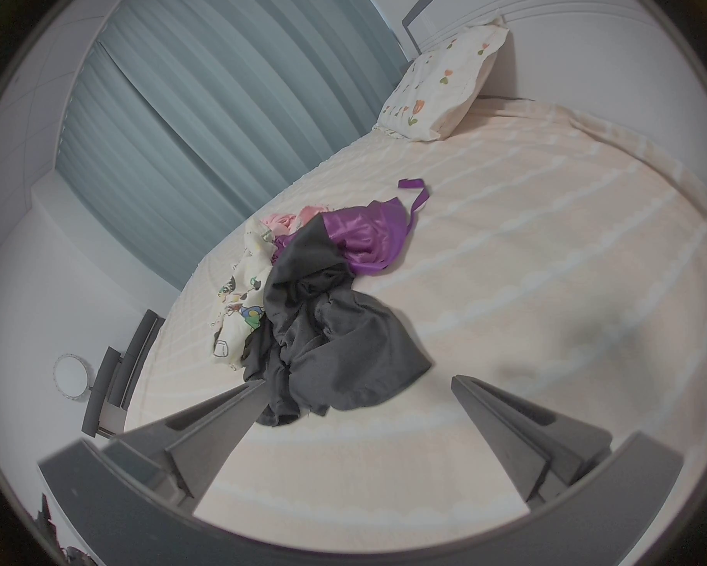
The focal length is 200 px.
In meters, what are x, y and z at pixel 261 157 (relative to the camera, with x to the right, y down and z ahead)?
(-0.660, -0.892, 1.209)

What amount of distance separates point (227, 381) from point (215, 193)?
166.8cm

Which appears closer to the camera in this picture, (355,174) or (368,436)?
(368,436)

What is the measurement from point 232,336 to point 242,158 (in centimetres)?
152.2

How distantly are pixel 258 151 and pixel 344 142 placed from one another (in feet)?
2.004

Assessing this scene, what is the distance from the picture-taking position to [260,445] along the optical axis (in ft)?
0.630

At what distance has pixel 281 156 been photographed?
1222 millimetres

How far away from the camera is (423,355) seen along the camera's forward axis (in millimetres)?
163

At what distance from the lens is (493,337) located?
0.144 meters

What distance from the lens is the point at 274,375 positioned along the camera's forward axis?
215 mm

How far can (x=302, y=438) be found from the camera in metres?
0.175

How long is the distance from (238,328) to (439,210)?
12.49 inches

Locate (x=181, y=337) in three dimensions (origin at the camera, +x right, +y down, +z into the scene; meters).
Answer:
(-0.664, 0.210, 0.613)

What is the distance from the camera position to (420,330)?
0.187 m

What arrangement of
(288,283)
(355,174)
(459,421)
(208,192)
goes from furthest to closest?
(208,192) → (355,174) → (288,283) → (459,421)

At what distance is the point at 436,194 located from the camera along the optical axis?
29.7 centimetres

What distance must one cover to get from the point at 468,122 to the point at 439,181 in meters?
0.316

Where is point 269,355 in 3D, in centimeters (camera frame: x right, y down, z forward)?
(-10.8, 9.4, 24.1)

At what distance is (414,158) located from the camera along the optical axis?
16.41 inches

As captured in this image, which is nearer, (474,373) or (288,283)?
(474,373)

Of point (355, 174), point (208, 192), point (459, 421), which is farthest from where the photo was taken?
point (208, 192)

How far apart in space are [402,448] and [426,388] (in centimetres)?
5.3

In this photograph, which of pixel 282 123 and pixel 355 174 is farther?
pixel 282 123
